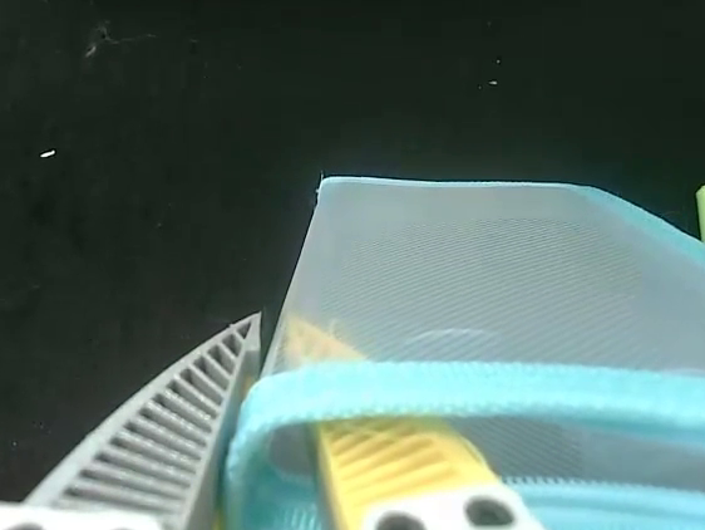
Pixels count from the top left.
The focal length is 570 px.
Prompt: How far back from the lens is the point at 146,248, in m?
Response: 0.255

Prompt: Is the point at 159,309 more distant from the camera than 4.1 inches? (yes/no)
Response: Yes.

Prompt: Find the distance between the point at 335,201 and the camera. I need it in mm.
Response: 246

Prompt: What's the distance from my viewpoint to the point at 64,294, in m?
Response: 0.253

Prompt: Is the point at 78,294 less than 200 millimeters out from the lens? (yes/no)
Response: No.

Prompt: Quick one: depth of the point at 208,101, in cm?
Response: 26.1

